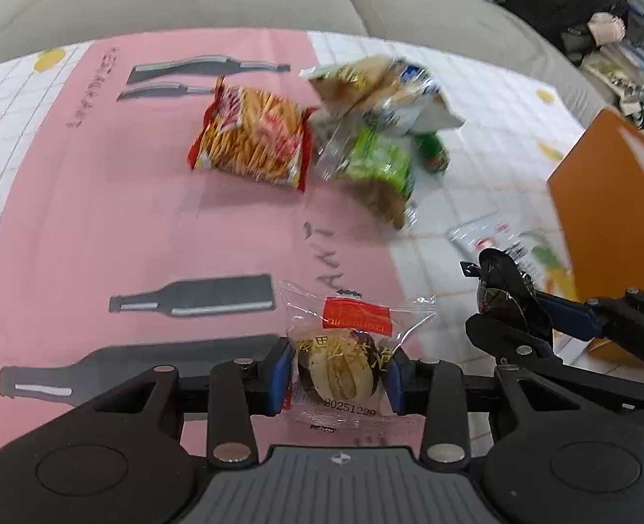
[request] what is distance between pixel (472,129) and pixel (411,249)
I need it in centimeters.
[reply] 20.1 cm
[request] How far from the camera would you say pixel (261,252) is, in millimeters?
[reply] 224 mm
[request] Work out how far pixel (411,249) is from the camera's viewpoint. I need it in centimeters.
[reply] 25.0 cm
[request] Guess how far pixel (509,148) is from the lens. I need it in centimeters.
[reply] 35.6 cm
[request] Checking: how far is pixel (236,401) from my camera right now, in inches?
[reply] 3.1 in
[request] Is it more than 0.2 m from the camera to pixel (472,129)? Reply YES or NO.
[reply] YES
